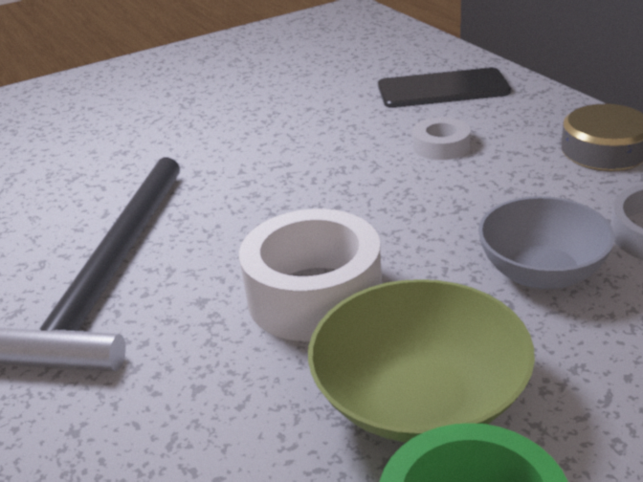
Prompt: What's the depth of the bowl located at [420, 357] in this frame?
Options: 138.8 centimetres | 56.9 centimetres | 36.4 centimetres | 88.9 centimetres
Response: 56.9 centimetres

Prompt: the depth at the spot at pixel [566, 185]?
Options: 154.2 centimetres | 75.0 centimetres | 317.1 centimetres
Response: 75.0 centimetres

Prompt: Compare the depth of the phone located at [443, 87] and the spot at pixel [86, 475]; which is closer to the camera?
Options: the phone located at [443, 87] | the spot at pixel [86, 475]
Response: the spot at pixel [86, 475]

Prompt: Who's closer to the camera, the spot at pixel [378, 317] or the spot at pixel [390, 134]?
Options: the spot at pixel [390, 134] | the spot at pixel [378, 317]
Response: the spot at pixel [378, 317]

Prompt: For this image, determine the depth of the hammer located at [79, 297].
Options: 137.5 centimetres | 63.0 centimetres | 93.1 centimetres
Response: 63.0 centimetres

Prompt: From this vantage point, how far off is the spot at pixel [416, 273]?
Options: 313.2 centimetres | 186.0 centimetres | 110.5 centimetres | 65.6 centimetres
Response: 65.6 centimetres

Prompt: Could you check if the spot at pixel [462, 390] is closer to the camera than 30 centimetres?
Options: No | Yes
Response: No

Prompt: Estimate the distance between the camera and the spot at pixel [439, 372].
Options: 100.7 centimetres | 55.5 centimetres | 30.6 centimetres
Response: 55.5 centimetres

